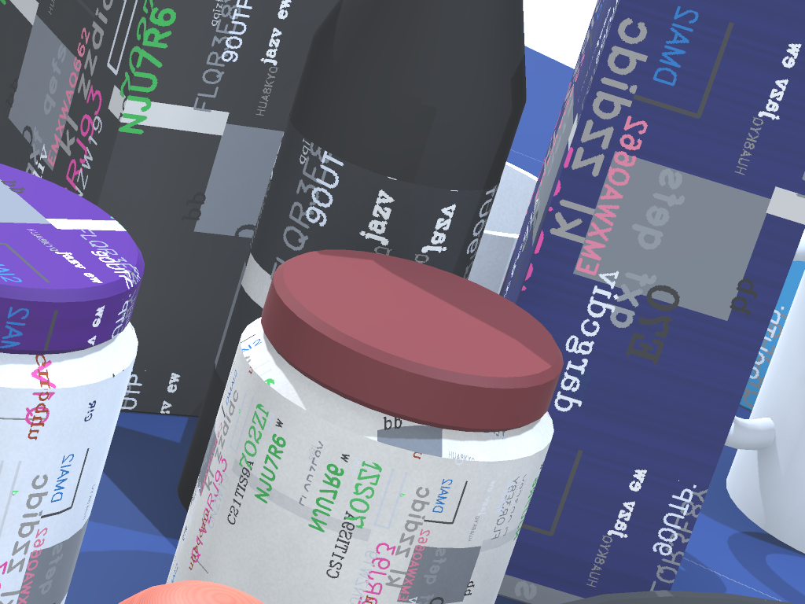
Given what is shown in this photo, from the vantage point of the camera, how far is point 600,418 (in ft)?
2.57

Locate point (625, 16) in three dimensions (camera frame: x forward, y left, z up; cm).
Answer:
(74.6, -5.9, 7.5)

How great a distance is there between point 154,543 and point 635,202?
0.16 m

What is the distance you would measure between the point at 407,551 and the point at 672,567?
136mm

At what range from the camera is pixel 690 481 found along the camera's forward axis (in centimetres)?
78.8

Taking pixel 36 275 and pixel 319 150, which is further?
pixel 319 150

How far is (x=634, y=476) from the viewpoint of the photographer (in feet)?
2.59

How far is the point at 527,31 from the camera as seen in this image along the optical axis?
4096mm

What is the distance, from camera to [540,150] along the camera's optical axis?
1.23 meters

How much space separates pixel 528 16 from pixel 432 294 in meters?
3.40

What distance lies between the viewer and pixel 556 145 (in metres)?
0.80

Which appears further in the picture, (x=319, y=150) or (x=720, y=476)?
(x=720, y=476)

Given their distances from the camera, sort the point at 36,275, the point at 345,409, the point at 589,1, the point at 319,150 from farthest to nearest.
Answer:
the point at 589,1 → the point at 319,150 → the point at 345,409 → the point at 36,275

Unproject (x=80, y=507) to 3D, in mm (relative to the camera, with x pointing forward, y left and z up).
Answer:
(609, 69, -44)

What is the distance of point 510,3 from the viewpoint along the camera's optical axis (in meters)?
0.75

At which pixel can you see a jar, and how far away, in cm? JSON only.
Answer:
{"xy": [373, 439], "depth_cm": 67.3}

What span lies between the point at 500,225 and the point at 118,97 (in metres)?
0.16

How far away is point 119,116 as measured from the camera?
801mm
